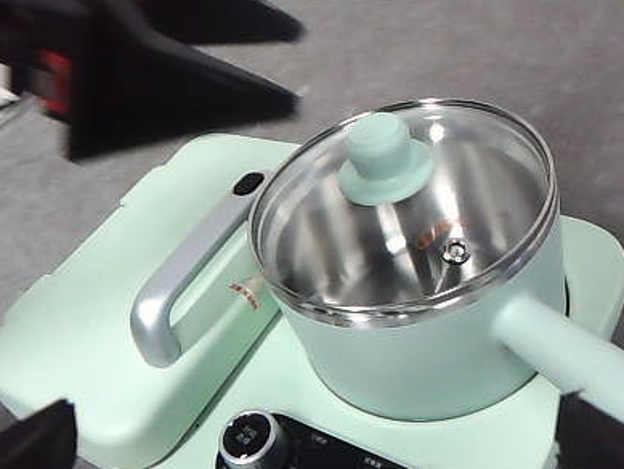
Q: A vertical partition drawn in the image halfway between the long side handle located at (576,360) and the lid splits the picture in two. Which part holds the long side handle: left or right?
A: Right.
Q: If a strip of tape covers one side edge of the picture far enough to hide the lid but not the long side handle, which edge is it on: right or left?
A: Left.
